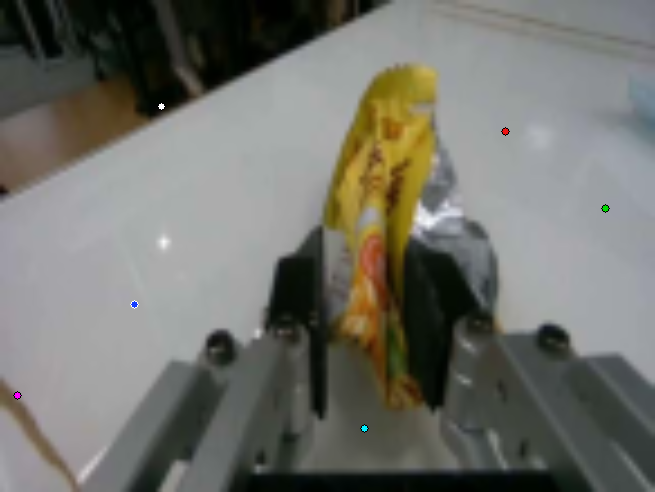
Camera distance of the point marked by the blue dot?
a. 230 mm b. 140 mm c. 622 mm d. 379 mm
b

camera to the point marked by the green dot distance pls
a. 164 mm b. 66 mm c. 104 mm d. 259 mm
a

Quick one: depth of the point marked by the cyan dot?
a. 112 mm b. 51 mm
a

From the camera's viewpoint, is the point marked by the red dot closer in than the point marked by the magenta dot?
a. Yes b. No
b

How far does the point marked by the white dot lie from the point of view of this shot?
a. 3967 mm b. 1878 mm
b

